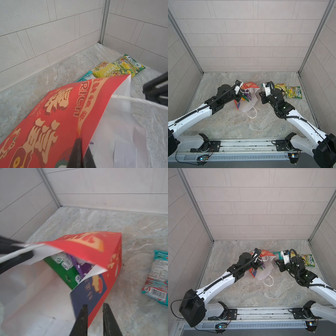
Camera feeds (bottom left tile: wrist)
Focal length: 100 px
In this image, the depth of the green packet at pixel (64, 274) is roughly 24.6 cm.
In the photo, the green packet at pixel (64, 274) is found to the left of the gripper.
